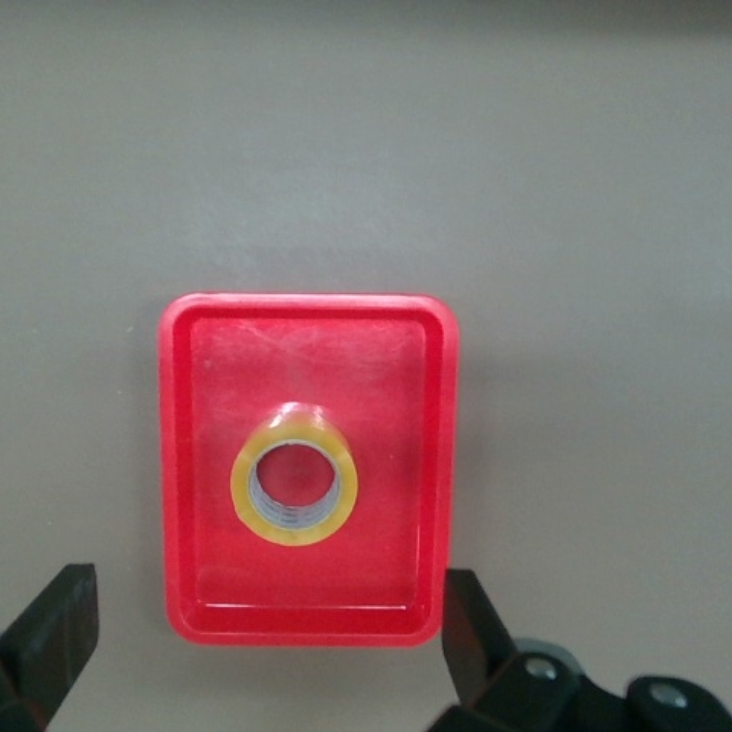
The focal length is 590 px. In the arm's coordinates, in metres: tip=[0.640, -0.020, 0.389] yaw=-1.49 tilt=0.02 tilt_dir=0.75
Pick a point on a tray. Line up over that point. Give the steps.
Tray: at (327, 351)
Going straight down, the gripper lands at: (304, 389)
Error right in the image ≈ 0.021 m
Error up in the image ≈ 0.035 m
Image right, in the arm's axes = (cos(yaw), sin(yaw)) = (cos(-1.49), sin(-1.49)) = (0.081, -0.997)
Image up, in the arm's axes = (-sin(yaw), cos(yaw)) = (0.997, 0.081)
Move = error right × image right + error up × image up = 0.021 × (0.081, -0.997) + 0.035 × (0.997, 0.081) = (0.037, -0.018) m
New position = tip + move = (0.640, -0.020) + (0.037, -0.018) = (0.677, -0.038) m
Distance to move = √(0.037² + (-0.018)²) = 0.041 m
Lined up before the move (within 0.02 m)? 0.041 ≥ 0.02, so no
